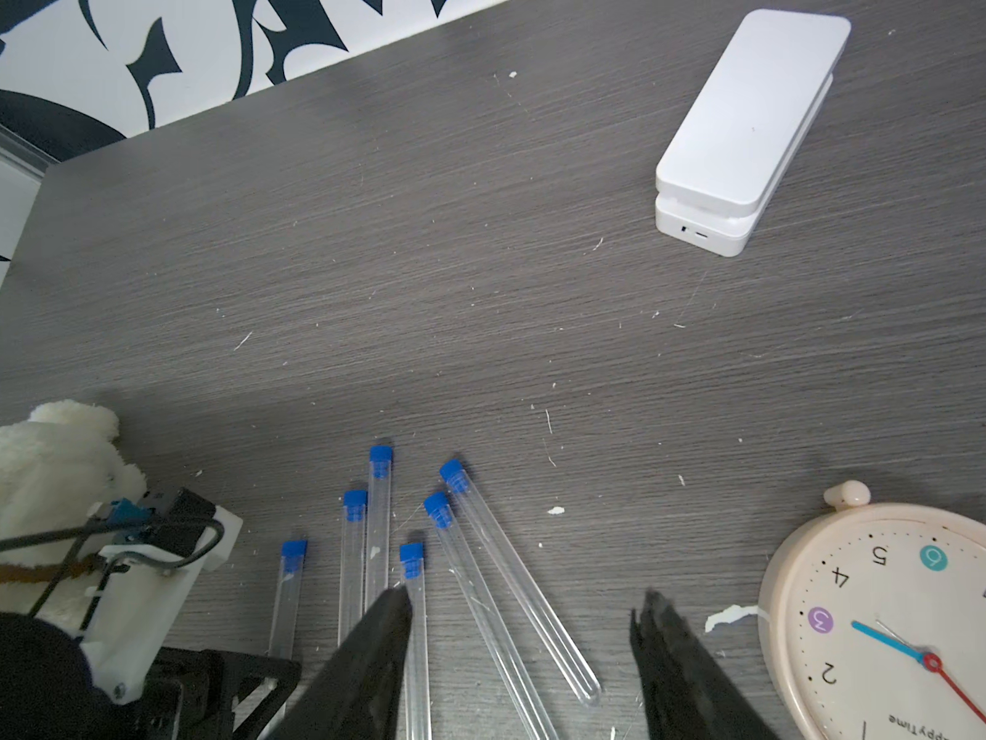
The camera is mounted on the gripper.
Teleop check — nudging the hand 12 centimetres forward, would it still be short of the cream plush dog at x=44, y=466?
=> yes
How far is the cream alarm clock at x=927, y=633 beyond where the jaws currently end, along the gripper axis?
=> 5.6 centimetres
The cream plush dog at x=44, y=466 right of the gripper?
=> no
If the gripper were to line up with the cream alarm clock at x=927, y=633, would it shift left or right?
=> right
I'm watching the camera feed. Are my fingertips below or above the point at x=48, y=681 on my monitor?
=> above
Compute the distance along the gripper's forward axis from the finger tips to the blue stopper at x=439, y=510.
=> 15.0 centimetres
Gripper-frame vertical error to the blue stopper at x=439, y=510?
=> 11.5 centimetres down
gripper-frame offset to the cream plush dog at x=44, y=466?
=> 35.2 centimetres left; 9.9 centimetres down; 17.0 centimetres forward
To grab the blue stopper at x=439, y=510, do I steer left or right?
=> left
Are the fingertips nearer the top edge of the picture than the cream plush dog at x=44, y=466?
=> no
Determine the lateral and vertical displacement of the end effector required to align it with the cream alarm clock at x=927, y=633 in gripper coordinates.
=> 17.6 centimetres right; 9.2 centimetres down
